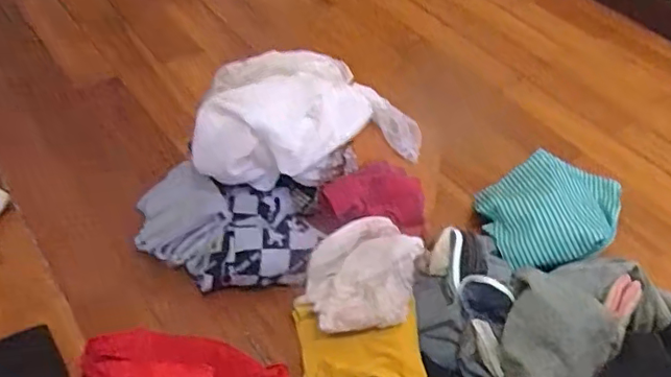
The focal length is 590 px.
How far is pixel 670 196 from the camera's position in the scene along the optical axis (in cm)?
106.1

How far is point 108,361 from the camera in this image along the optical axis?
0.741 m

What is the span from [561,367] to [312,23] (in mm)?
1130

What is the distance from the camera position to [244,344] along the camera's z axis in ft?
2.700

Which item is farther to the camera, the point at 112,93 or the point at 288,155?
the point at 112,93

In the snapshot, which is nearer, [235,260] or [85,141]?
[235,260]

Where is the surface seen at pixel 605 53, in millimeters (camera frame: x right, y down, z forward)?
(653, -326, 1406)

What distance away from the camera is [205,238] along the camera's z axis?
82.2 cm

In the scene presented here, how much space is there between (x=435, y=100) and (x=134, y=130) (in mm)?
619

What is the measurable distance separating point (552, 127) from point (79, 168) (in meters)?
0.945

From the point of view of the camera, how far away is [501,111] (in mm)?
1208

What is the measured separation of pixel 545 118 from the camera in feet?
3.873

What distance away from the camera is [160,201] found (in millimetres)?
891

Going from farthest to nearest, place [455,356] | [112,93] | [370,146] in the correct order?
[112,93]
[370,146]
[455,356]

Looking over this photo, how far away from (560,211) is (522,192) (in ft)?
0.217

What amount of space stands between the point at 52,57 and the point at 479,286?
39.07 inches

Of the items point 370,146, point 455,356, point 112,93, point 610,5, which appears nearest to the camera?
point 455,356

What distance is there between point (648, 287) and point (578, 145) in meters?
0.402

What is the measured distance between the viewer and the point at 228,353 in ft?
2.506

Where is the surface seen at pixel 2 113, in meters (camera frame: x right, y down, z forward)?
(-0.656, -0.148, 1.169)

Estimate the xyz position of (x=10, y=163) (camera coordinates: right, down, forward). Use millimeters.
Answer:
(-636, -49, 1163)

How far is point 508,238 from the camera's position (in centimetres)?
87.3

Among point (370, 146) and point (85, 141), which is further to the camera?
point (85, 141)
